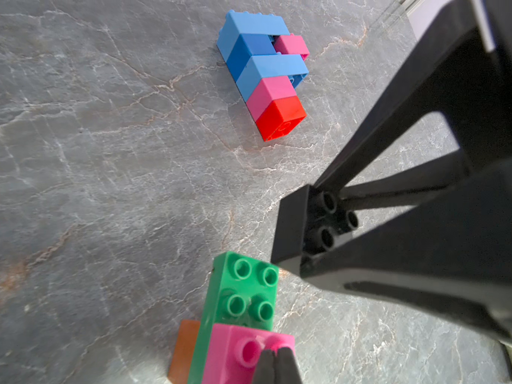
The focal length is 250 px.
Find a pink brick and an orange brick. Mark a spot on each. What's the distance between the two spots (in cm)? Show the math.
Pink brick: pixel (272, 89), depth ≈ 21.1 cm
Orange brick: pixel (178, 375), depth ≈ 13.2 cm
Difference in the image plane ≈ 18.6 cm
Depth difference = 21.1 - 13.2 = 7.9 cm
Total distance = √(difference in the image plane² + depth difference²) = √(18.6² + 7.9²) = 20.2 cm
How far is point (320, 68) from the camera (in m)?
0.316
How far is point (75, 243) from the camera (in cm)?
14.0
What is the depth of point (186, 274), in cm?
16.8
